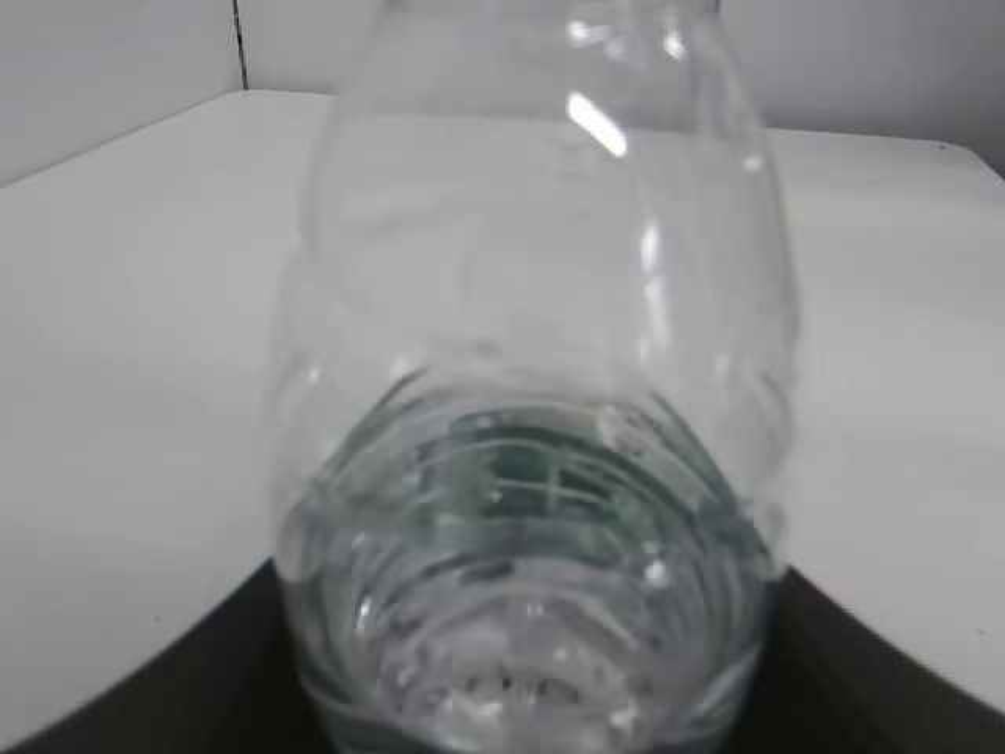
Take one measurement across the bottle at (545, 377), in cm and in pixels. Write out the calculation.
Real size ~ 20.0 cm
Edge pixels: (272, 377), (793, 377)
Apparent size = 793 - 272 = 521 px
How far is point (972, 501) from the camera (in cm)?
24.2
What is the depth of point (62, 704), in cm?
17.5
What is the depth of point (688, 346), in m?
0.321
